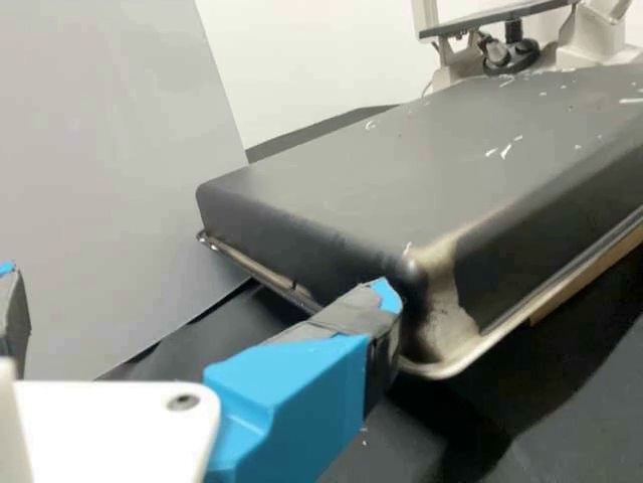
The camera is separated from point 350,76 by 1.23 m.
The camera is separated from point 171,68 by 0.37 m.
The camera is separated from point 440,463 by 0.22 m.
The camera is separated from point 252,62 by 1.13 m.
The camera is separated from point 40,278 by 0.33 m.
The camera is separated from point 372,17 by 1.12 m.
